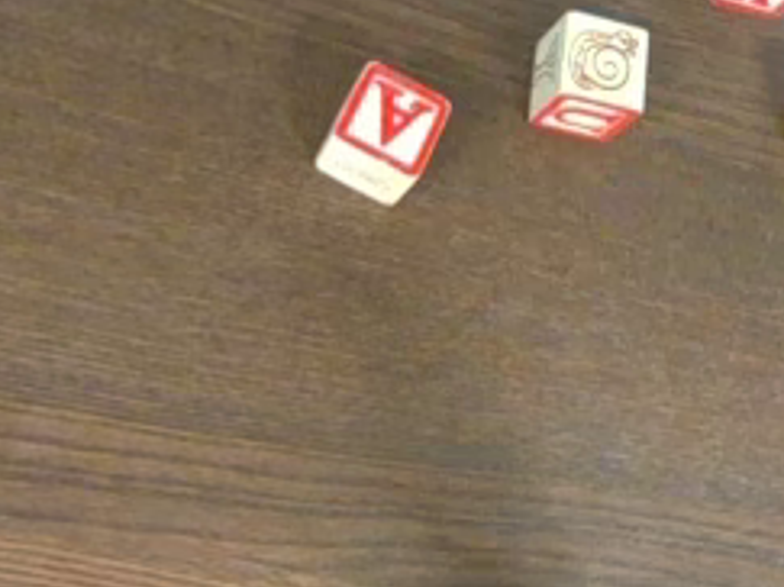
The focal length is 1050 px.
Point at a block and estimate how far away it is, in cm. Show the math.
Position in the image: (375, 149)
Endpoints: (358, 187), (411, 80)
Size in the image = √((411 − 358)² + (187 − 80)²) = 119 px
Actual size ≈ 3.8 cm
Distance from the camera = focal length × actual size ÷ size in the image = 1050 × 3.8 ÷ 119 = 33.5 cm
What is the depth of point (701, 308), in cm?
37.6
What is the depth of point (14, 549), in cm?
29.9
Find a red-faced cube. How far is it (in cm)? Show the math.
Position in the image: (592, 53)
Endpoints: (581, 138), (599, 17)
Size in the image = √((599 − 581)² + (138 − 17)²) = 122 px
Actual size ≈ 4.2 cm
Distance from the camera = focal length × actual size ÷ size in the image = 1050 × 4.2 ÷ 122 = 36.1 cm
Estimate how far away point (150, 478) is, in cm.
31.3
